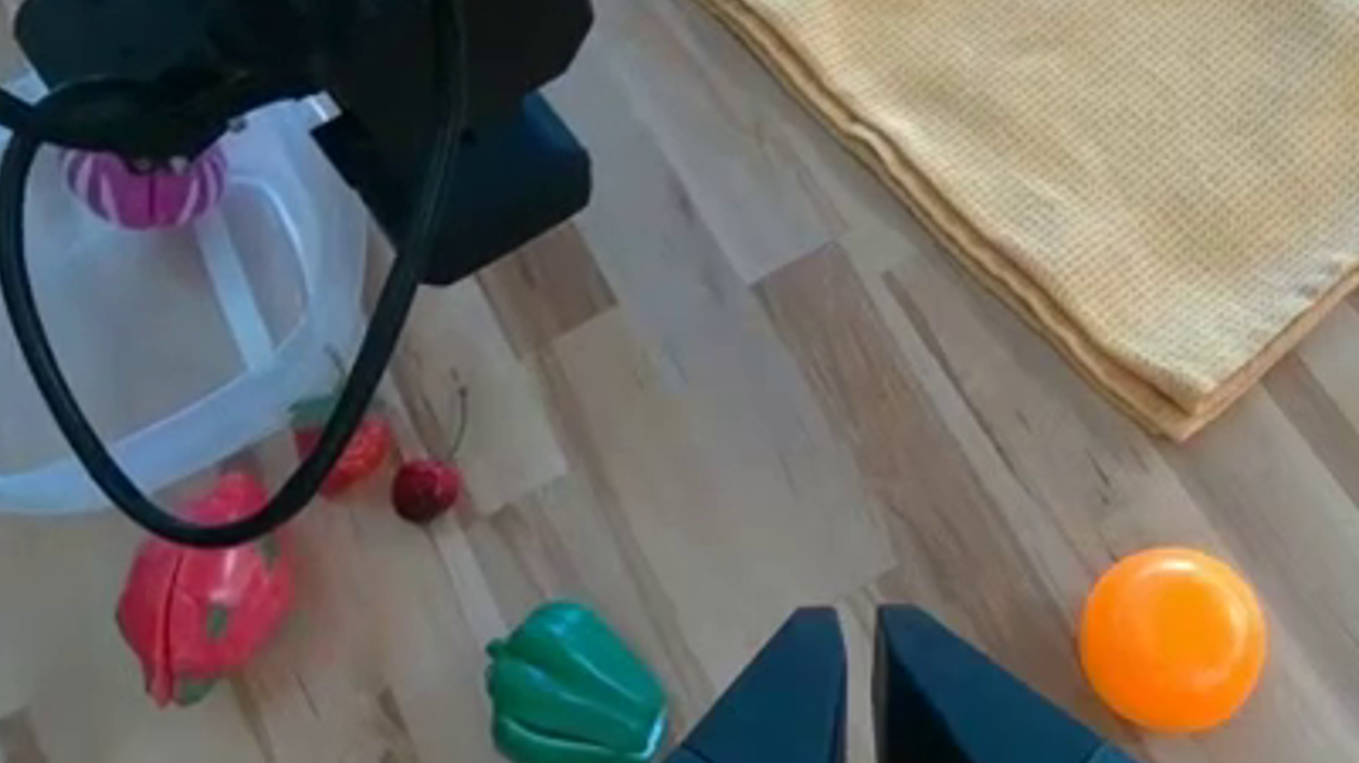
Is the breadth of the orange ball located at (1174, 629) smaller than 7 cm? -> Yes.
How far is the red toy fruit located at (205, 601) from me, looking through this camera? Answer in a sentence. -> From where the picture was taken, the red toy fruit located at (205, 601) is about 35.4 cm away.
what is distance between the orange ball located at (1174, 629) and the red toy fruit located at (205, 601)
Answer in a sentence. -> The Euclidean distance from the orange ball located at (1174, 629) to the red toy fruit located at (205, 601) measures 30.4 cm.
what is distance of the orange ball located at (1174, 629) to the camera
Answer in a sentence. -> In this image, the depth of the orange ball located at (1174, 629) is roughly 33.2 cm.
